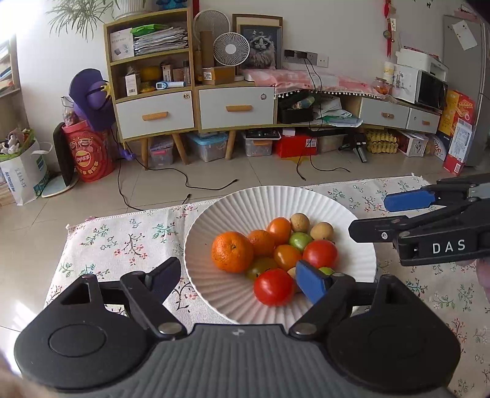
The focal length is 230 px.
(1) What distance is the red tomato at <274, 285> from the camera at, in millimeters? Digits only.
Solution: 183
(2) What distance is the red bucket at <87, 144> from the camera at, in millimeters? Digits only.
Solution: 945
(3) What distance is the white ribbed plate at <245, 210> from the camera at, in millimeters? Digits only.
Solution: 296
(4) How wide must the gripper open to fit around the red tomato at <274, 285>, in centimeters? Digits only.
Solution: 3.5
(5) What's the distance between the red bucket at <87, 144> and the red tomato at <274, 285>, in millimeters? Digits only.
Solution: 1171
